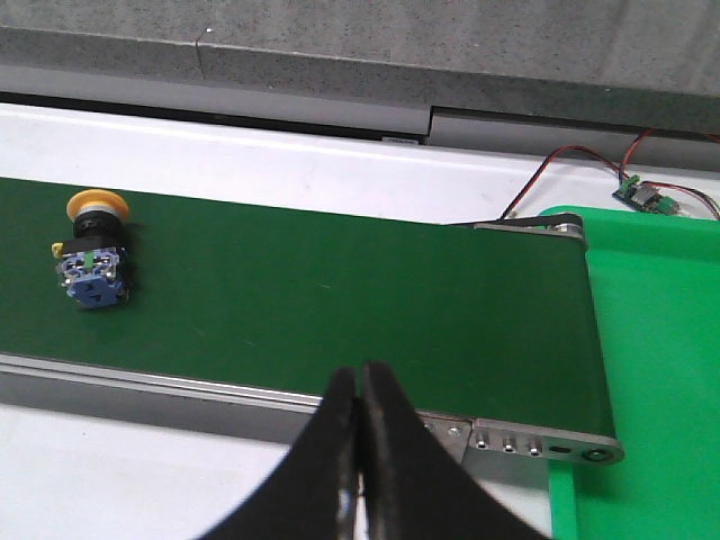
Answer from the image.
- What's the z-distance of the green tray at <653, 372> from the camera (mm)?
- 397 mm.
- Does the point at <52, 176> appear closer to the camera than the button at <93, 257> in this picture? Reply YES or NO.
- NO.
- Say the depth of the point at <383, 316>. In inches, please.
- 13.7 in.
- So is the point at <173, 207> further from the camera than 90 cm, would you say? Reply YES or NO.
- NO.
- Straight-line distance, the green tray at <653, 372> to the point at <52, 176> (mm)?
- 542 mm.
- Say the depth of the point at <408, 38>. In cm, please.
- 53.6 cm.
